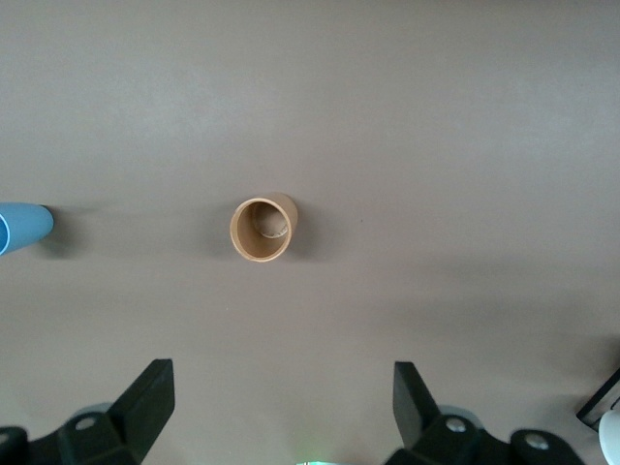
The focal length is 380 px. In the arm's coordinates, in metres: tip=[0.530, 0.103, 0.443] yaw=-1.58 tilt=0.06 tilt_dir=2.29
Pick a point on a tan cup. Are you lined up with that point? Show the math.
Tan cup: at (263, 223)
Where the gripper would land: (315, 228)
Gap right in the picture ≈ -0.079 m
Gap up in the picture ≈ 0.011 m
Picture right, in the arm's axes = (cos(yaw), sin(yaw)) = (cos(-1.58), sin(-1.58)) = (-0.009, -1.000)
Picture up, in the arm's axes = (-sin(yaw), cos(yaw)) = (1.000, -0.009)
Move = gap right × picture right + gap up × picture up = -0.079 × (-0.009, -1.000) + 0.011 × (1.000, -0.009) = (0.012, 0.079) m
Target = tip + move = (0.530, 0.103) + (0.012, 0.079) = (0.542, 0.182) m
Distance to move = √(0.012² + 0.079²) = 0.080 m
Lined up (within 0.02 m)? 0.080 ≥ 0.02, so no
